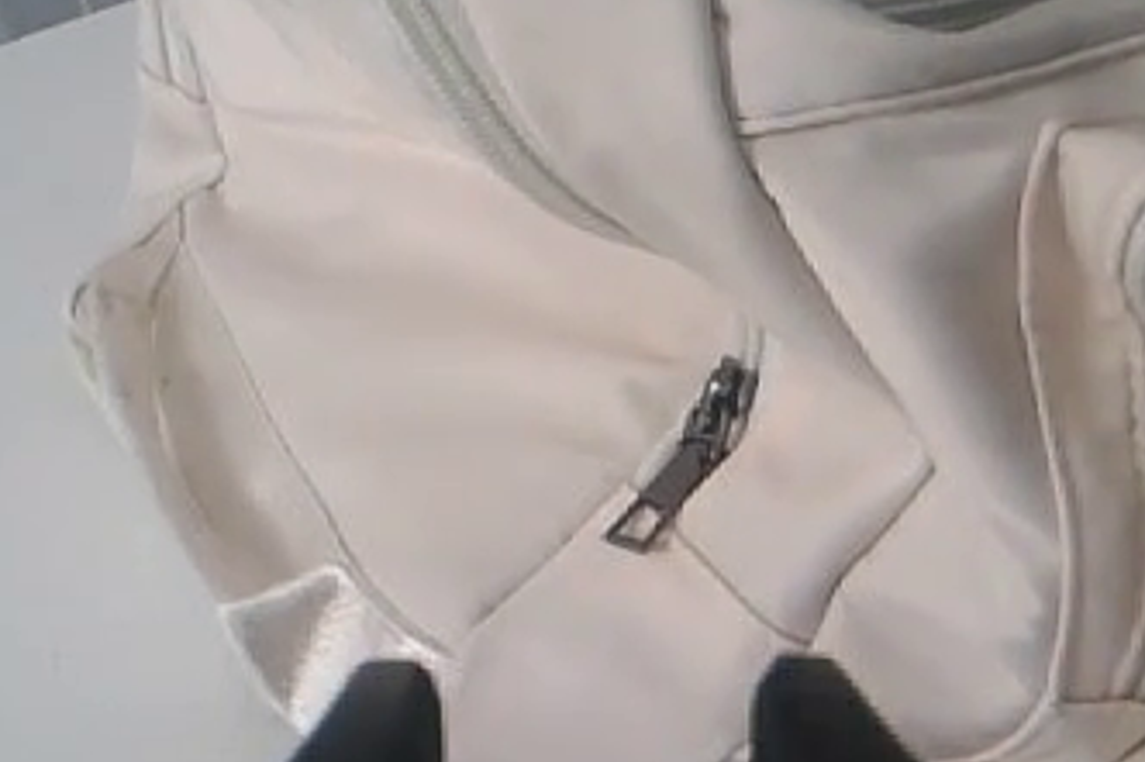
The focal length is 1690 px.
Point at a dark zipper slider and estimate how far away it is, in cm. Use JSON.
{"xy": [715, 422], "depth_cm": 29.7}
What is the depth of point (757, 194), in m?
0.230
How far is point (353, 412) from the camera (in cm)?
35.8
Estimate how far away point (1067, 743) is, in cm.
26.1
